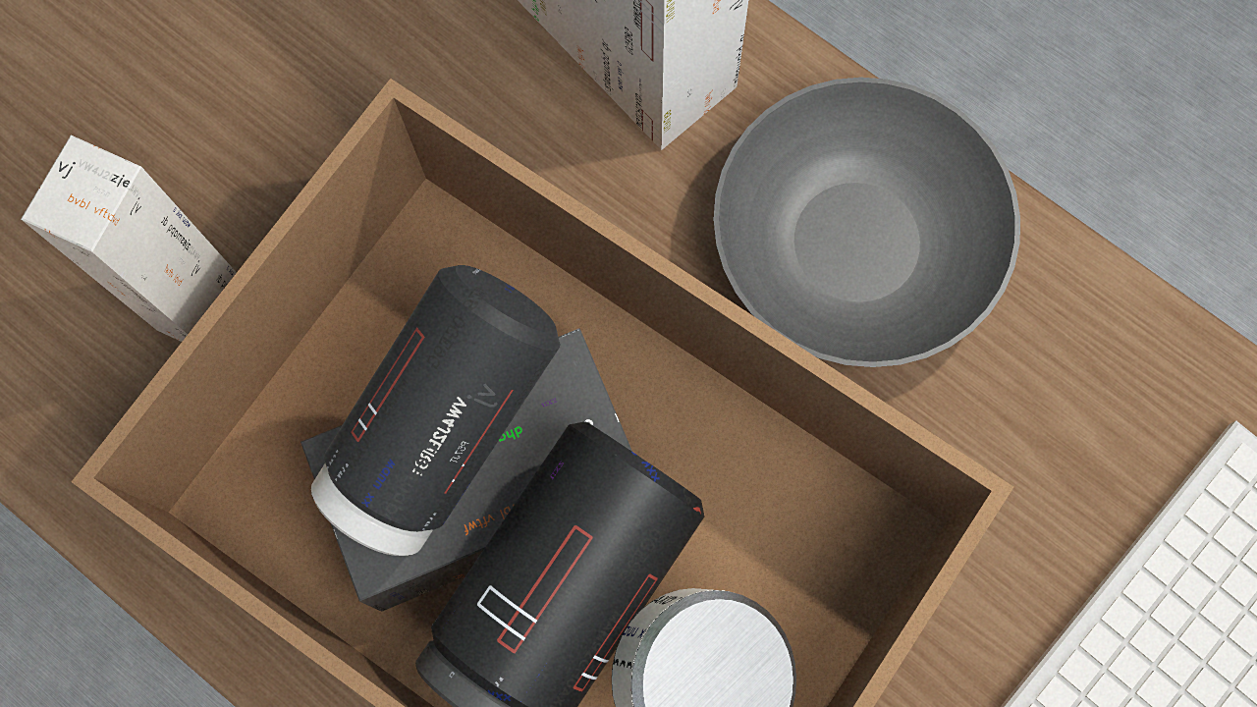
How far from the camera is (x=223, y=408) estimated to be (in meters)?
0.822

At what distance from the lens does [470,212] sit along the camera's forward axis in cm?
88.3

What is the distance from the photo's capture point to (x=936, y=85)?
1.831 m

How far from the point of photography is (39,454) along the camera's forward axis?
33.61 inches

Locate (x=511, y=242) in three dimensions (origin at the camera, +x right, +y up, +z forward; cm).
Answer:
(-6.9, 6.6, 87.8)

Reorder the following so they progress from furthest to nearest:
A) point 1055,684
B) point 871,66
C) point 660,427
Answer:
point 871,66, point 660,427, point 1055,684

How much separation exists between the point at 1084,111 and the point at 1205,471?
1.083 meters

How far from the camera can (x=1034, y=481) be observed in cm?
84.2

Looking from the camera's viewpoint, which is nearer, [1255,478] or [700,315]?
[700,315]

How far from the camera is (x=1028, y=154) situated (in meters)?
1.807

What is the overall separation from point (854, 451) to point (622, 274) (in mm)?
162

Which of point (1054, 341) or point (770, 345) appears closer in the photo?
point (770, 345)

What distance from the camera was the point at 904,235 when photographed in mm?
875

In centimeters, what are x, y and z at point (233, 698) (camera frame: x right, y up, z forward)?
(-21.8, -19.0, 81.8)

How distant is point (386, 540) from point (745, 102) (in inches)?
14.13

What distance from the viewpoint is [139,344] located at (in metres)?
0.869

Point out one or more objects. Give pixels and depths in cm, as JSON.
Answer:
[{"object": "bowl", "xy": [867, 221], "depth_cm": 87.7}, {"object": "box", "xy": [129, 237], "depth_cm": 70.5}]

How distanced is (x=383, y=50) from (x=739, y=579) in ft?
1.273
